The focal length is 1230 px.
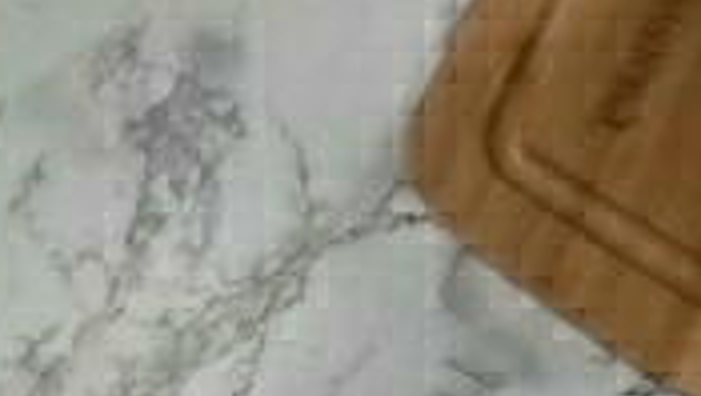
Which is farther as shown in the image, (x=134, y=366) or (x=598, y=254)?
(x=134, y=366)

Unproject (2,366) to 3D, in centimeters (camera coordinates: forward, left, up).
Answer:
(29.4, 7.6, -3.7)

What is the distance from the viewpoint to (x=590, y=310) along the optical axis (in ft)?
0.776

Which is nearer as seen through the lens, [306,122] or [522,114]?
[522,114]

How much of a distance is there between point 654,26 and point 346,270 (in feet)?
0.281

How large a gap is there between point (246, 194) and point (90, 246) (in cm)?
3.8

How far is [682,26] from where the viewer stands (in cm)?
24.7

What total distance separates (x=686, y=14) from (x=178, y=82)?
12.2 centimetres

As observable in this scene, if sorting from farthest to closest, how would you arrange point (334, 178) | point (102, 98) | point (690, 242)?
point (102, 98), point (334, 178), point (690, 242)

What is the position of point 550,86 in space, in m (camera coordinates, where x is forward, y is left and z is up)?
(0.252, -0.041, 0.023)

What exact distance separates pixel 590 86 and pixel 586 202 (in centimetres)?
2.5

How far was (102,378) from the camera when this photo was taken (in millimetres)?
286

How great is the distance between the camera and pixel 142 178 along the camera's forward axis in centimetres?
29.7

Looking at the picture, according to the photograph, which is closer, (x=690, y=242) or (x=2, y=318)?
(x=690, y=242)

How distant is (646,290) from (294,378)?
8.1cm

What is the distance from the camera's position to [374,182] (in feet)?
0.915

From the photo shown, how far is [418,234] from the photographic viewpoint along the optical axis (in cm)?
27.2

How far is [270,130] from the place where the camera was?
0.954 ft

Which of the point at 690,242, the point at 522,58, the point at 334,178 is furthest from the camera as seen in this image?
the point at 334,178

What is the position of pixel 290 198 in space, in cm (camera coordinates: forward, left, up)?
(28.4, 1.3, 0.0)

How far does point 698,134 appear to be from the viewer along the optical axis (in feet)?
0.787

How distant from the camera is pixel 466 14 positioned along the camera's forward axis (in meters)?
0.261

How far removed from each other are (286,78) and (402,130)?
0.032 metres
